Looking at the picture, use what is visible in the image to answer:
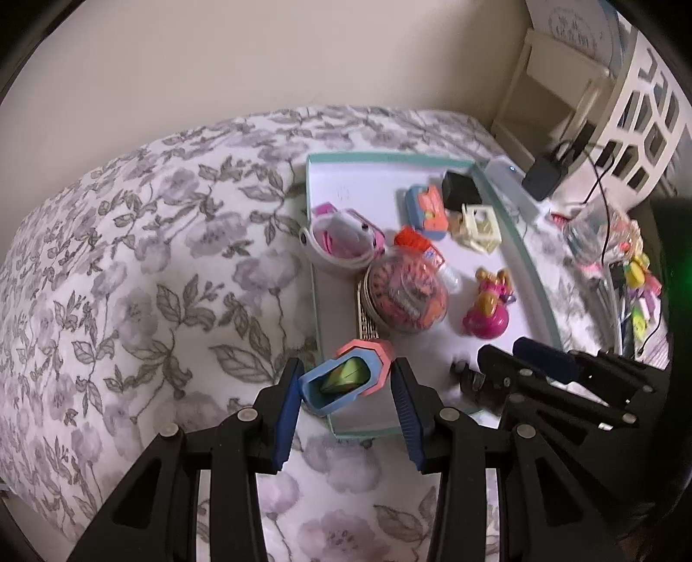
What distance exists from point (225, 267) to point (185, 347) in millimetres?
86

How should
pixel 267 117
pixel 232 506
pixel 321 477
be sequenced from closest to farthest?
pixel 232 506 → pixel 321 477 → pixel 267 117

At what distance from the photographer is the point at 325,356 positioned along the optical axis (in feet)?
0.682

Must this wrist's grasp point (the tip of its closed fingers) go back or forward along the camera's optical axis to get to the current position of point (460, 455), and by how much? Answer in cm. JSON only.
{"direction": "back", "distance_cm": 7.4}

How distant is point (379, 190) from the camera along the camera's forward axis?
0.963 feet

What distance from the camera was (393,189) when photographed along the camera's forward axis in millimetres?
296

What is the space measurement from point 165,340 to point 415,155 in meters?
0.347

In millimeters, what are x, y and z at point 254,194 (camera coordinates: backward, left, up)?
(-285, 107, 121)

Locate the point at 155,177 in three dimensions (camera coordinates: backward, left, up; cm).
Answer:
(-30.3, 29.3, 18.5)

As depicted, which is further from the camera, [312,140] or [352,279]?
[312,140]

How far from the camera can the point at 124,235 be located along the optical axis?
0.254 meters

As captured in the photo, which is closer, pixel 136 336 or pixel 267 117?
pixel 136 336

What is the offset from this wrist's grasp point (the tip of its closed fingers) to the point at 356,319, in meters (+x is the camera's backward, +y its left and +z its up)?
(-0.088, -0.010, 0.016)

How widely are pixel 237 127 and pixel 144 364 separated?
1.266 ft

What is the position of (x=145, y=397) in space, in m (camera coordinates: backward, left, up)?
(-0.180, 0.183, -0.092)

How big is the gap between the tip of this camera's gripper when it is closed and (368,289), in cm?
8.2

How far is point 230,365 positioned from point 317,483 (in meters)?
0.119

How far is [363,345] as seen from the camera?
0.366 ft

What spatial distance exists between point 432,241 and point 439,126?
0.297 m

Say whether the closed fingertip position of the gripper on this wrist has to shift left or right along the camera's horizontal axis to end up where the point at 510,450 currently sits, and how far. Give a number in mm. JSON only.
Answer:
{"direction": "right", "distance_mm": 50}

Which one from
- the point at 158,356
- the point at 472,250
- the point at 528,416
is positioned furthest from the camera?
the point at 472,250

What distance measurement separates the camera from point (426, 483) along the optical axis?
16.6 cm

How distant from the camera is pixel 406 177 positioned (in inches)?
12.13

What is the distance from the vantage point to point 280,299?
0.757 feet

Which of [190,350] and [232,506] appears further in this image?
[190,350]

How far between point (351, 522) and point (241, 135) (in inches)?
19.77

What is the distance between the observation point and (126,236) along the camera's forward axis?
0.252 metres
